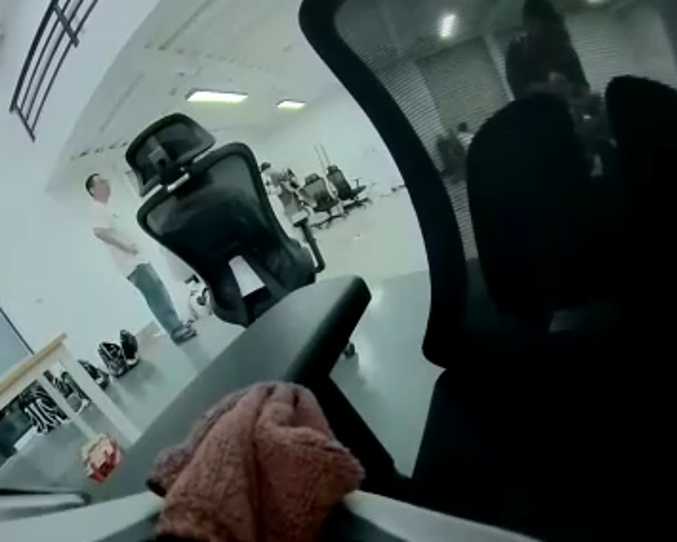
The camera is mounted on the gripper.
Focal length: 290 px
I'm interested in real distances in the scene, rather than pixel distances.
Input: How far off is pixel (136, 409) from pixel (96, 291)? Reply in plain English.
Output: 2.0 m or so.
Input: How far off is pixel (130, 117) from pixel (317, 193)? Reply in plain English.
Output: 3.6 m or so.
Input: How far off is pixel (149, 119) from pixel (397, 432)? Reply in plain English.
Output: 4.3 m or so.
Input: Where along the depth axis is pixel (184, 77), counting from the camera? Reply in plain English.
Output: It's about 2.8 m away.
